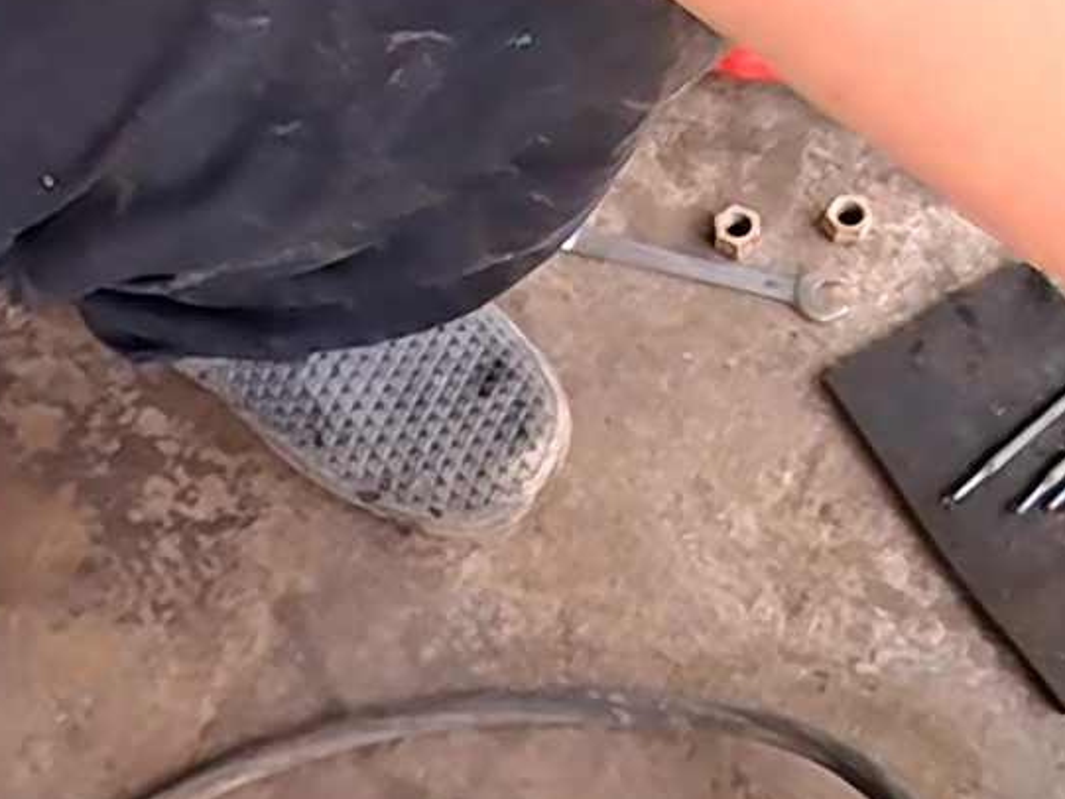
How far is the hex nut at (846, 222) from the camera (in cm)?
57.1
